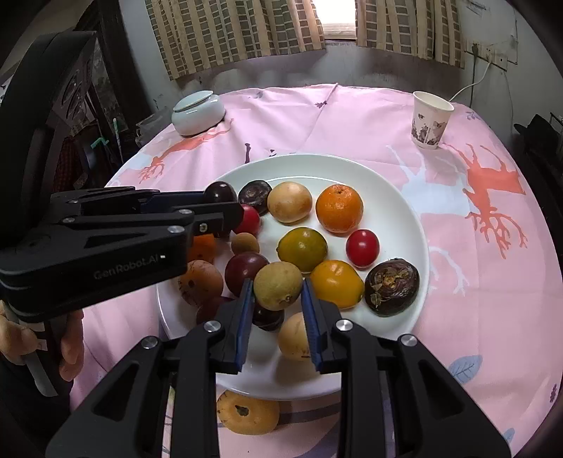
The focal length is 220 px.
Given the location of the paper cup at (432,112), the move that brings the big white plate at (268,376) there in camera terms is 23.5 centimeters to the right, 28.2 centimeters up and 8.7 centimeters forward.
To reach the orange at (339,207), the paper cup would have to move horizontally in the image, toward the left.
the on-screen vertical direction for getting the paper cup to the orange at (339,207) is down
